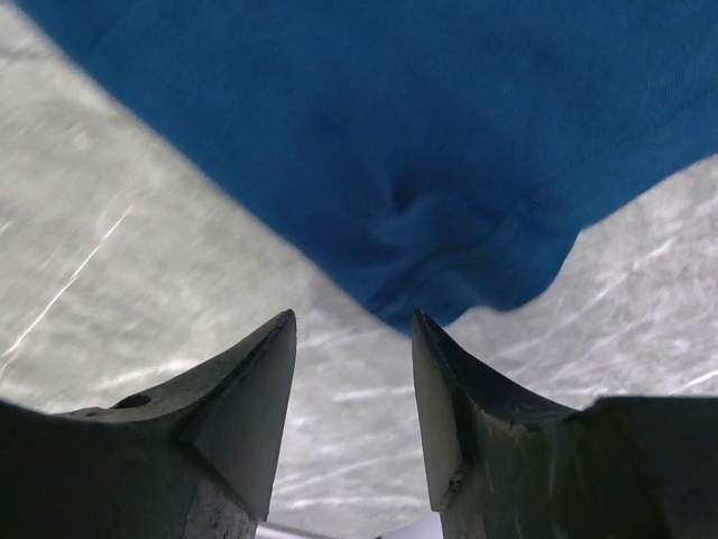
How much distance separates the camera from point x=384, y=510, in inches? About 12.8 in from the camera.
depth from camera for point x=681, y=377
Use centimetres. Maybe 24.8 cm.
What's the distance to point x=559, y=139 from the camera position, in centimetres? The camera is 13.2 cm from point x=559, y=139.
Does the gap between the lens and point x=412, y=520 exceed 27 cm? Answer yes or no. Yes.
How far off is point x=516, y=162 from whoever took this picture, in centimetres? Point x=516, y=162 sits about 13.4 cm away.
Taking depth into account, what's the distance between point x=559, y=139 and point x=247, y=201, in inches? They're about 3.8 in apart.
